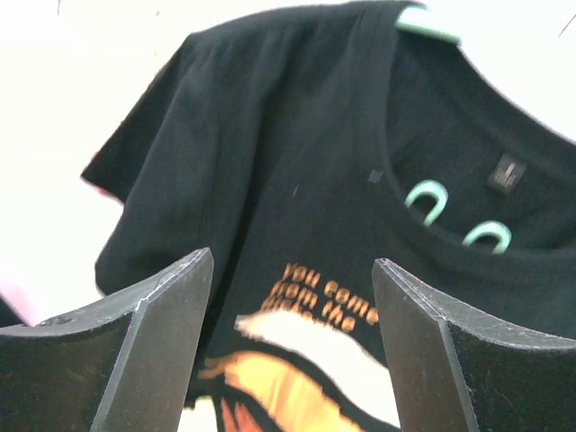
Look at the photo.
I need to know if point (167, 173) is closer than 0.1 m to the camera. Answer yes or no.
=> no
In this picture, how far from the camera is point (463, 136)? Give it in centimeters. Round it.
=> about 21 cm
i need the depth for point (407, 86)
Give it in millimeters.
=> about 203 mm
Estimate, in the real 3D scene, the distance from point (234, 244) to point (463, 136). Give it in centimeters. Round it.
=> about 17 cm
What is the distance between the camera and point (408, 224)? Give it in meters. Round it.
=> about 0.22 m
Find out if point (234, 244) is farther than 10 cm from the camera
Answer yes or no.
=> yes
